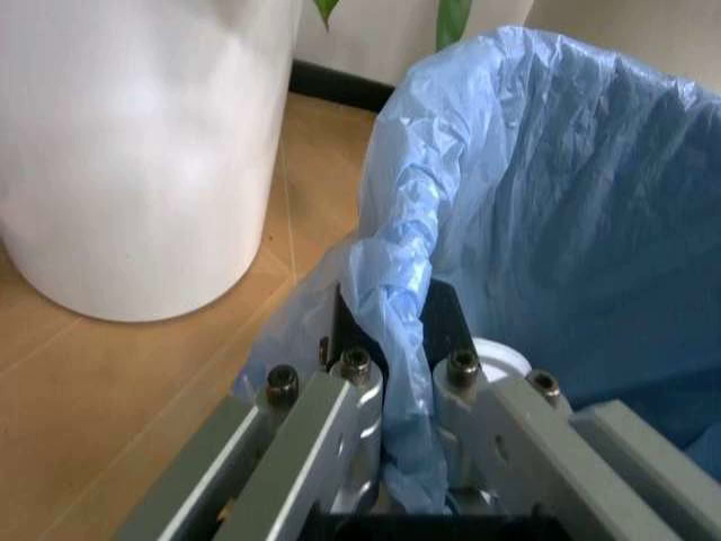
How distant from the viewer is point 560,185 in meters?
0.17

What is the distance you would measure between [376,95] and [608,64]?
0.83 meters

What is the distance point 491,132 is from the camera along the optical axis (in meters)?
0.15

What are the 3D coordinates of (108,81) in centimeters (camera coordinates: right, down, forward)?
(-19.7, -11.2, 28.6)

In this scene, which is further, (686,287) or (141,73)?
(141,73)

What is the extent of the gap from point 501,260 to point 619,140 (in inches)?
2.67

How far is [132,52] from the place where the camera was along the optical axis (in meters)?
0.28

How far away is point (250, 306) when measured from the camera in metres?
0.53

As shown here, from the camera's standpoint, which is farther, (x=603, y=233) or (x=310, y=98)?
(x=310, y=98)

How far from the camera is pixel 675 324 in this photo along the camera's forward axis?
0.18 m

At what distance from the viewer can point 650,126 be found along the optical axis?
6.08 inches

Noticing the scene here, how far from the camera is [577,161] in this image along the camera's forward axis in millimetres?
166

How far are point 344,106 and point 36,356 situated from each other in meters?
0.72

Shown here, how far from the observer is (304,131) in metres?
0.80

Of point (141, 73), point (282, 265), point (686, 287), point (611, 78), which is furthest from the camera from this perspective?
point (282, 265)

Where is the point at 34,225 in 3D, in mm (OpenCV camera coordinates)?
(-330, -34, 368)

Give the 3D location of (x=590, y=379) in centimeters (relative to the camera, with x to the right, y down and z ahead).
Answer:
(13.6, 4.7, 21.0)

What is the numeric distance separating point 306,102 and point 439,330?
2.758 feet

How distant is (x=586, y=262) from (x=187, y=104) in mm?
318

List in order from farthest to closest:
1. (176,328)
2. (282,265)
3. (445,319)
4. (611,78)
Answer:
(282,265)
(176,328)
(611,78)
(445,319)

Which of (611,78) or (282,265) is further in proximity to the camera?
(282,265)

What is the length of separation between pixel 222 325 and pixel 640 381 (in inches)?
17.72

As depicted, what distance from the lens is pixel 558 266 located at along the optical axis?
0.20 metres
